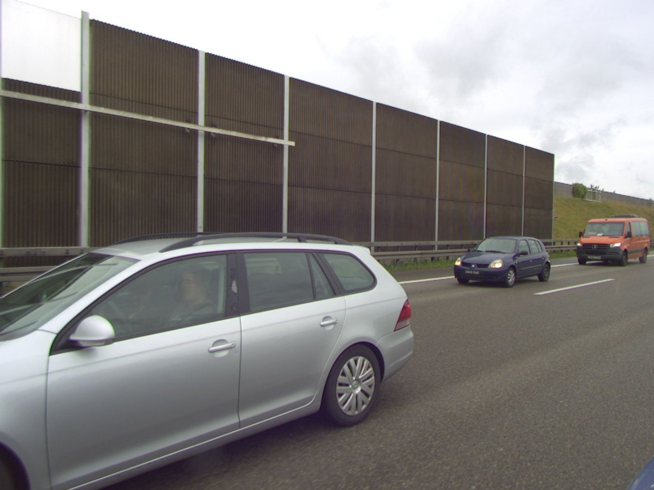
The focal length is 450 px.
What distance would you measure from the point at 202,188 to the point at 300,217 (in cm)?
422

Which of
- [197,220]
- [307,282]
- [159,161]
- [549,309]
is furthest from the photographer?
[197,220]

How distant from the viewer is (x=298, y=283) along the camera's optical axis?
15.2ft

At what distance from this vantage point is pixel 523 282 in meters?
13.6

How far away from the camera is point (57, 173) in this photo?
11631 millimetres

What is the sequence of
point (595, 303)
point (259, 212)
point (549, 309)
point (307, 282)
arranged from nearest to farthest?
point (307, 282) → point (549, 309) → point (595, 303) → point (259, 212)

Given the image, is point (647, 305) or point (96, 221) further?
point (96, 221)

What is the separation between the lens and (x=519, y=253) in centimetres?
1317

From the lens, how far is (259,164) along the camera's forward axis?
15903 mm

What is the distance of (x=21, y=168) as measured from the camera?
36.3 feet

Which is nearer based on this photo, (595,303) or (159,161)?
(595,303)

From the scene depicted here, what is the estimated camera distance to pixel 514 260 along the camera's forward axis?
12.9 meters

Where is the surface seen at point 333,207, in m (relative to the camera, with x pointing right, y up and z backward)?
(0.24, 1.47, -18.47)

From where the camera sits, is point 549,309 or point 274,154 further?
point 274,154

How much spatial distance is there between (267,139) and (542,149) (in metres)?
23.3

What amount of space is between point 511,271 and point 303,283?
9.81m

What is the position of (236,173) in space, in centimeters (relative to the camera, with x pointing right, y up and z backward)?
(-314, 240, -1536)

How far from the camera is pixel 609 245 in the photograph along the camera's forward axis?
2194 cm

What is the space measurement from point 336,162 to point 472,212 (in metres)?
10.7

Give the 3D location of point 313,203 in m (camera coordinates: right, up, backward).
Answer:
(-0.54, 1.59, -17.68)

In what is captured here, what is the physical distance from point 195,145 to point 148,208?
256cm

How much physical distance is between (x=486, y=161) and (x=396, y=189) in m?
8.55

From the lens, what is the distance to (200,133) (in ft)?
47.2
